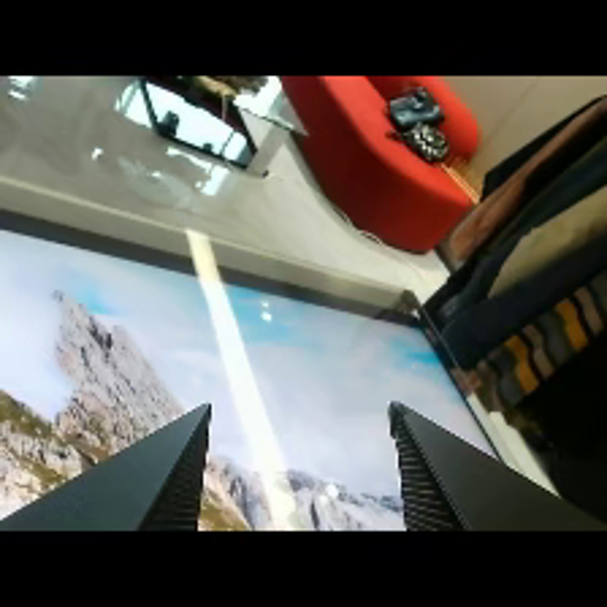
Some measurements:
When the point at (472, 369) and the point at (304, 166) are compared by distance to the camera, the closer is the point at (472, 369).
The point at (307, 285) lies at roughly 4.2 ft from the camera.
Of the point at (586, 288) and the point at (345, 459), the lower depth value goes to the point at (345, 459).
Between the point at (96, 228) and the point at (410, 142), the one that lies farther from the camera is the point at (410, 142).
